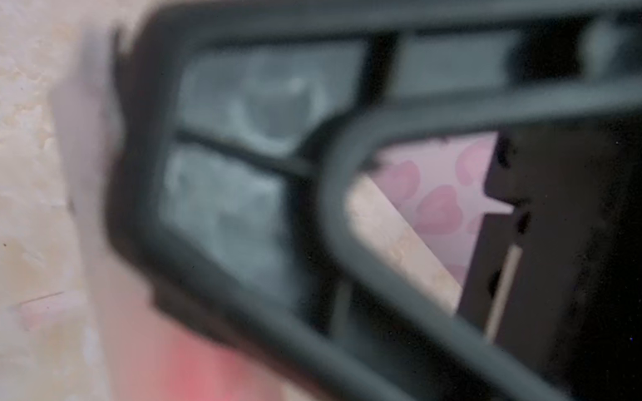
### Determine whether point column 347, row 205 or point column 59, row 22 is closer to the camera.
A. point column 347, row 205
B. point column 59, row 22
A.

### Give an estimate of the distance between point column 30, row 93 and point column 347, row 205.
A. 134 mm
B. 438 mm
C. 295 mm
D. 199 mm
B.

### How far is point column 49, row 393 from me, looking through this camera?
A. 125 mm
B. 266 mm
C. 1207 mm
D. 567 mm
B.

### Farther one, point column 2, row 300 or point column 30, row 93?
A. point column 2, row 300
B. point column 30, row 93
B.

